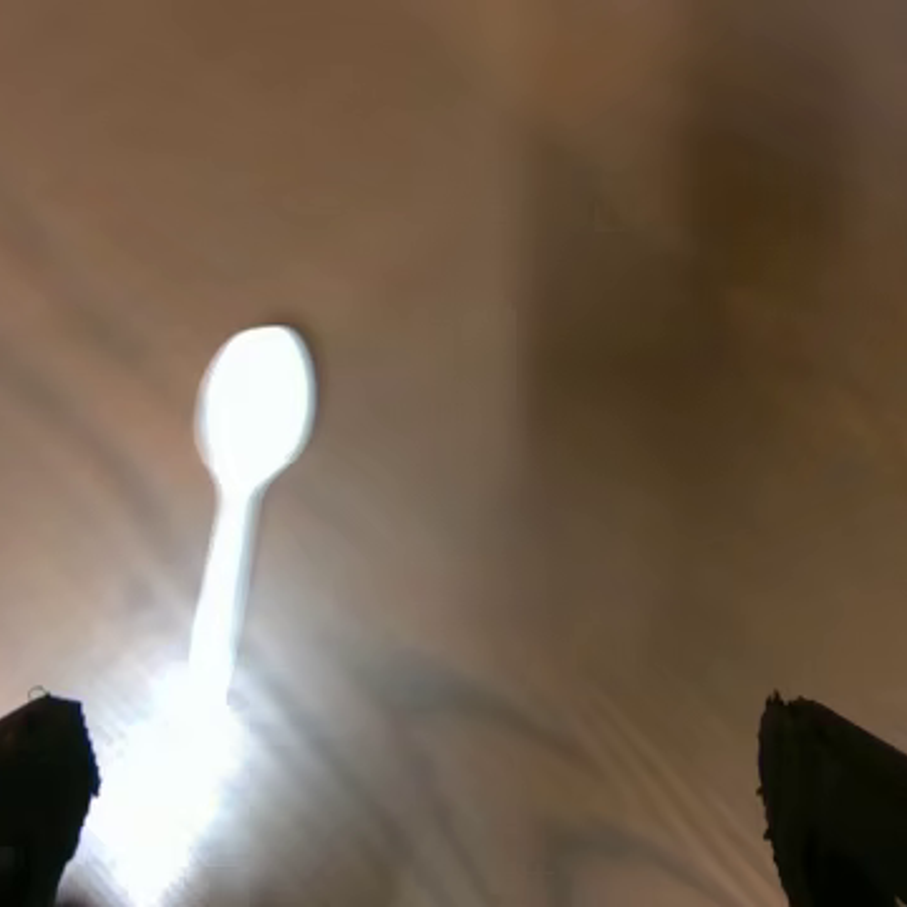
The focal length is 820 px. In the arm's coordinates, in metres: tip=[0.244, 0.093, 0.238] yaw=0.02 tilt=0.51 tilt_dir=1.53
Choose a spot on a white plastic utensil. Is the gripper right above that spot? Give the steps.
White plastic utensil: pixel (255, 394)
Spot straight below the gripper: (393, 564)
Offset right in the picture ≈ -0.058 m
Offset up in the picture ≈ 0.070 m
Picture right, in the arm's axes = (cos(yaw), sin(yaw)) = (cos(0.02), sin(0.02)) = (1.000, 0.020)
Picture up, in the arm's axes = (-sin(yaw), cos(yaw)) = (-0.020, 1.000)
Move = offset right · picture right + offset up · picture up = -0.058 · (1.000, 0.020) + 0.070 · (-0.020, 1.000) = (-0.059, 0.069) m
Target = tip + move = (0.244, 0.093) + (-0.059, 0.069) = (0.185, 0.162) m
Distance to move = √((-0.059)² + 0.069²) = 0.091 m
Lined up (within 0.02 m)? 0.091 ≥ 0.02, so no
